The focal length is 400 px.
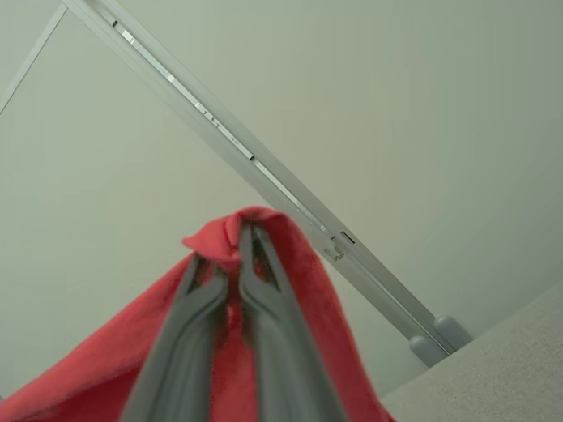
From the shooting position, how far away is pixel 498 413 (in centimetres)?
41.3

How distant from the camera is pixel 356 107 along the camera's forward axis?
2.286ft

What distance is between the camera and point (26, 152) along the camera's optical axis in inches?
30.45

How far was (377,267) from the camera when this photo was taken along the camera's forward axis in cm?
73.6

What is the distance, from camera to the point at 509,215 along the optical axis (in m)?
0.713

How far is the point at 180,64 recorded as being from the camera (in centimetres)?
70.0

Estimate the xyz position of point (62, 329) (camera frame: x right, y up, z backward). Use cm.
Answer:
(-49.9, -27.4, -85.3)

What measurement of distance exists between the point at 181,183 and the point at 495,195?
21.43 inches

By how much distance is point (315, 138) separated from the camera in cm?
71.4

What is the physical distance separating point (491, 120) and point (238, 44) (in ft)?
1.422

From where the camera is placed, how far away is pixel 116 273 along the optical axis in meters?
0.812

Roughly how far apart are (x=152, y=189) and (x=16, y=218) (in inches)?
13.37

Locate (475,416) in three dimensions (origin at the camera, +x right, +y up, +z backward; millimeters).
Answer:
(192, -205, -427)

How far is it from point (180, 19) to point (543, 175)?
0.663 metres
